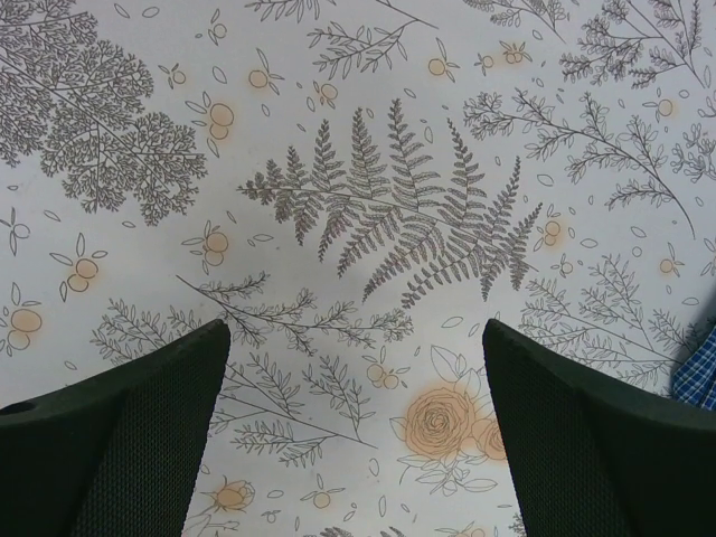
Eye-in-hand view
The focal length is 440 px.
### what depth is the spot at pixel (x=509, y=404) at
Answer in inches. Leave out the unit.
4.8

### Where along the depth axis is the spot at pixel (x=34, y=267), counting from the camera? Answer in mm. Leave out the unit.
200

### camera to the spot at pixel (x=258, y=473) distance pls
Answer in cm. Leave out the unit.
23.0

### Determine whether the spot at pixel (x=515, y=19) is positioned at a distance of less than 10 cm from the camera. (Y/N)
N

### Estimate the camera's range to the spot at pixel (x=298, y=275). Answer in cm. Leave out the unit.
22.1

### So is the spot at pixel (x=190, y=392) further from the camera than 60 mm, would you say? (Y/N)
Y

